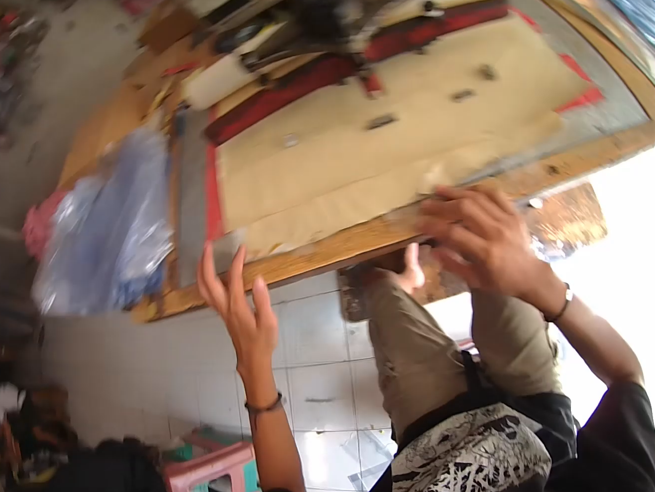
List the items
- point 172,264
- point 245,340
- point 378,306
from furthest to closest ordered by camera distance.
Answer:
point 378,306 → point 172,264 → point 245,340

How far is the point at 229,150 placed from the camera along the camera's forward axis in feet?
1.52

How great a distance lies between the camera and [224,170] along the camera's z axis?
45.7cm

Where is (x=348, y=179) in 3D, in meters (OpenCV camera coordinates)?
(0.026, -0.079, 0.359)

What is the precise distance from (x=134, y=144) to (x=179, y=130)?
0.12 m

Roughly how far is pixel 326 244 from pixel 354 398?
103.5 centimetres

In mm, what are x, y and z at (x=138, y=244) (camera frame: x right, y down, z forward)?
(-296, -4, 416)

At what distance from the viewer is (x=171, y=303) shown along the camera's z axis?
0.44m

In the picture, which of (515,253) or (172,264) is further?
(172,264)

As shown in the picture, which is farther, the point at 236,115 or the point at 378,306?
the point at 378,306

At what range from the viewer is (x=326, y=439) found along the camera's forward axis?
3.802 feet

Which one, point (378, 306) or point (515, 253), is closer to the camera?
point (515, 253)

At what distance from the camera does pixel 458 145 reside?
0.32 m

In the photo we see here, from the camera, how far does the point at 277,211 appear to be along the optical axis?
390 millimetres

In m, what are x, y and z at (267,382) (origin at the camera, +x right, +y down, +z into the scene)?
(-0.077, 0.185, 0.378)

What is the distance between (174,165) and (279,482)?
1.966 ft

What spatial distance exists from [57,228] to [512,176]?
34.28 inches

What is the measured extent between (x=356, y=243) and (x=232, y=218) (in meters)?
0.19

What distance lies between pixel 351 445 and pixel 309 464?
23.6 centimetres

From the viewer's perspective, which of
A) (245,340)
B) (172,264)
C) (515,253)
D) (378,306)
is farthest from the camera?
(378,306)

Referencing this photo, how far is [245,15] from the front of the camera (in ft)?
1.49

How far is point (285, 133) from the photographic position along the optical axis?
1.362 ft

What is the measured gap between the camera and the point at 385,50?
1.057ft
